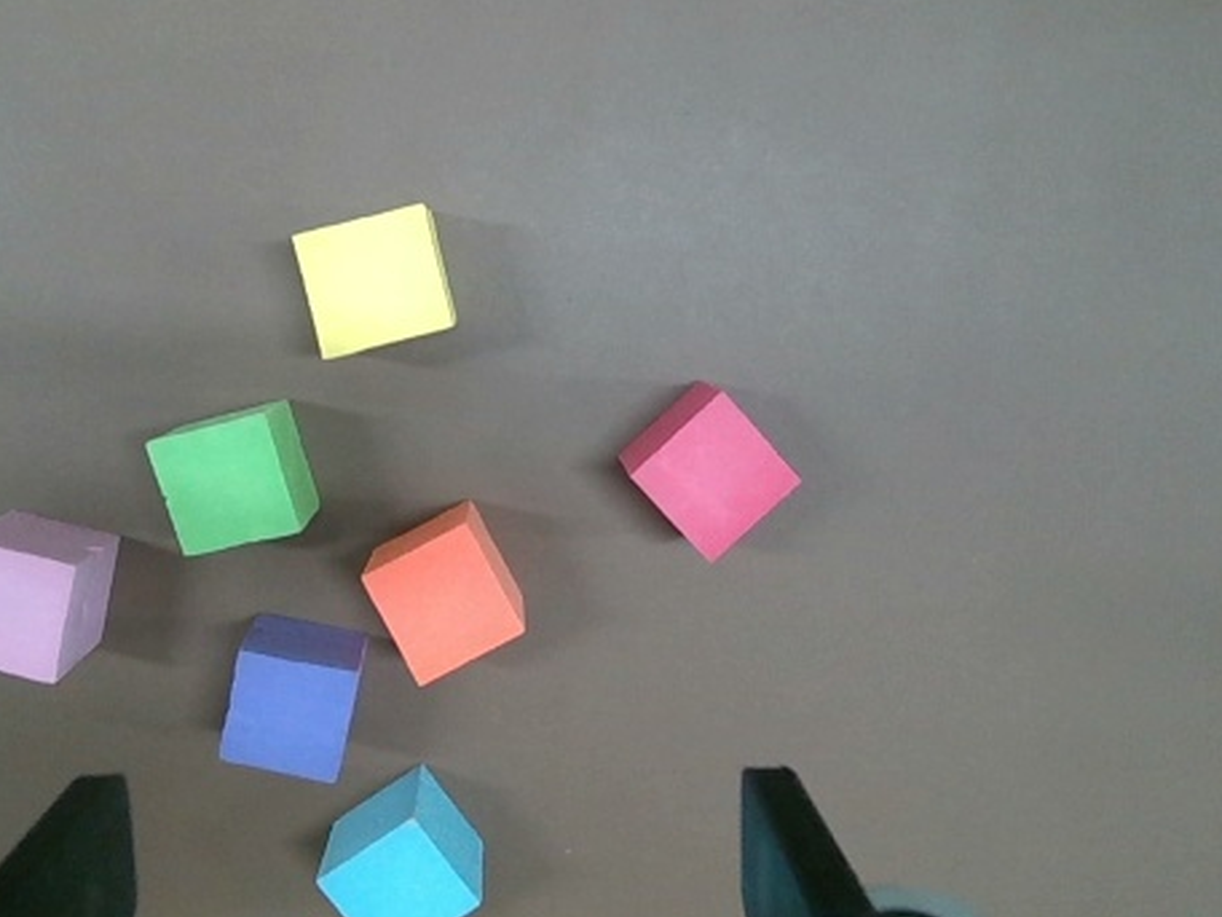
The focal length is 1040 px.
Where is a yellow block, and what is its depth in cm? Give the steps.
Location: (373, 269)
Edge pixels: (309, 297), (439, 265)
Size in pixels = √((439 − 309)² + (297 − 265)²) = 134 px
Actual size ≈ 6.3 cm
Distance from the camera = focal length × actual size ÷ size in pixels = 1040 × 6.3 ÷ 134 = 48.9 cm
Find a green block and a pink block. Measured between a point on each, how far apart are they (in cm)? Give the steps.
Green block: at (237, 481), depth ≈ 49.3 cm
Pink block: at (33, 577), depth ≈ 49.5 cm
Gap across the image ≈ 10.9 cm
Depth gap = 49.5 − 49.3 = 0.2 cm
Total distance = √(gap across the image² + depth gap²) = √(10.9² + 0.2²) = 10.9 cm
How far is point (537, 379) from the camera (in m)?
0.547
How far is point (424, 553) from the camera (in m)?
0.498
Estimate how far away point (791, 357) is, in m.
0.545
